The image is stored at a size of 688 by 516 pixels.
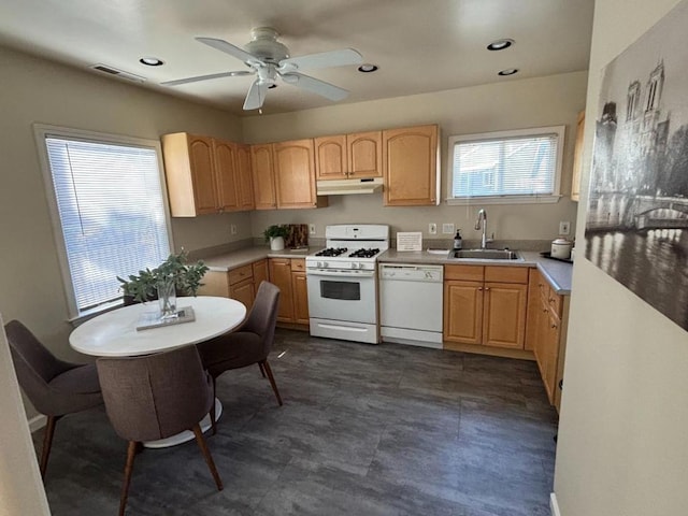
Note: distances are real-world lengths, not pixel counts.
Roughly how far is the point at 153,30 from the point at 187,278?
1520 millimetres

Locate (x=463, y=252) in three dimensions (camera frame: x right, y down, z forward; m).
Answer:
(1.25, -0.06, 3.59)

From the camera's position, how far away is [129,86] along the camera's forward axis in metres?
3.04

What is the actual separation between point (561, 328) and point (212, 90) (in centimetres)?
351

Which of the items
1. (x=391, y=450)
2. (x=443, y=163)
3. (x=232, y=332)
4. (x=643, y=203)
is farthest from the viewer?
(x=443, y=163)

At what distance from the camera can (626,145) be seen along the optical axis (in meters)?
0.92

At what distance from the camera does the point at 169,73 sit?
2779 mm

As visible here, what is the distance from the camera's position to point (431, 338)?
3.38 metres

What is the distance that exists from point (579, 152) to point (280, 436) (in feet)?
10.2

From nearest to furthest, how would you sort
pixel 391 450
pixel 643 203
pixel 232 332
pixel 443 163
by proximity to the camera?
pixel 643 203
pixel 391 450
pixel 232 332
pixel 443 163

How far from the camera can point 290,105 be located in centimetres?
389

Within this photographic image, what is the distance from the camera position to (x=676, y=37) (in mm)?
676

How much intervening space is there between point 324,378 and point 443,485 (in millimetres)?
1339

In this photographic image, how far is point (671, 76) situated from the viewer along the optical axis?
0.69m

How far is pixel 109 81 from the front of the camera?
2881mm

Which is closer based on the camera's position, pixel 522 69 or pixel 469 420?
pixel 469 420

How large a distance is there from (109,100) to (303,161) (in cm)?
184

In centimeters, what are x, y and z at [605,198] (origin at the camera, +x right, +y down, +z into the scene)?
(79, -18, 104)

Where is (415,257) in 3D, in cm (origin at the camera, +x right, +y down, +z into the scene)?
(71, -1, 342)

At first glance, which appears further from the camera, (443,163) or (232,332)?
(443,163)

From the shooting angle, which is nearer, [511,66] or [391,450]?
[391,450]

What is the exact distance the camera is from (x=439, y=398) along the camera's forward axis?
2617 mm

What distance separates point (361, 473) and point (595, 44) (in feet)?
7.41
